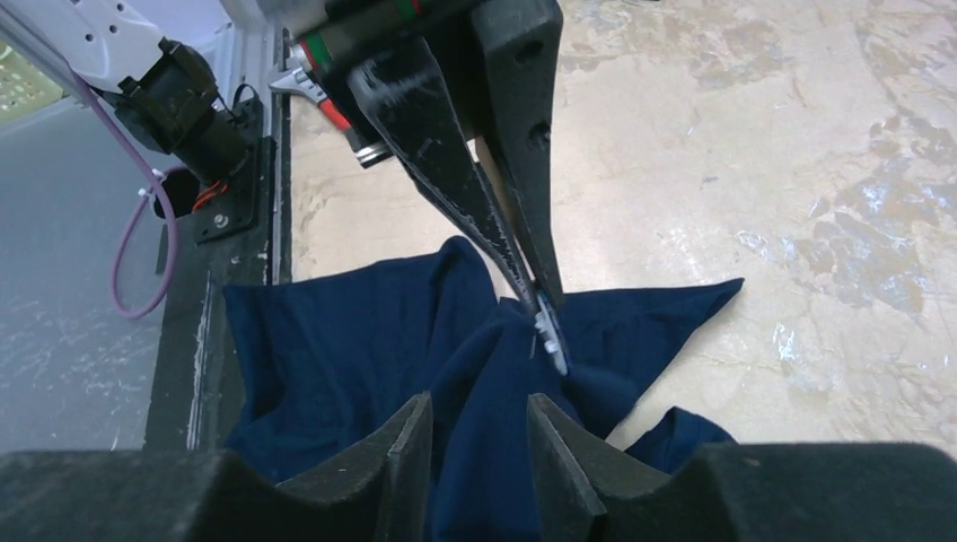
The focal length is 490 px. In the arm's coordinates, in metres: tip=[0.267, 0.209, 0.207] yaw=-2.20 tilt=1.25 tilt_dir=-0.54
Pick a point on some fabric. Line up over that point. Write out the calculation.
Fabric: at (384, 332)
Where the gripper would land: (560, 475)
Gap right in the picture ≈ -0.132 m
Gap up in the picture ≈ 0.113 m
Picture right, in the arm's axes = (cos(yaw), sin(yaw)) = (cos(-2.20), sin(-2.20)) = (-0.589, -0.808)
Picture up, in the arm's axes = (-sin(yaw), cos(yaw)) = (0.808, -0.589)
Move = gap right · picture right + gap up · picture up = -0.132 · (-0.589, -0.808) + 0.113 · (0.808, -0.589) = (0.169, 0.040) m
New position = tip + move = (0.267, 0.209) + (0.169, 0.040) = (0.436, 0.249) m
Distance to move = √(0.169² + 0.040²) = 0.174 m
Lined up already (within 0.02 m)? 0.174 ≥ 0.02, so no
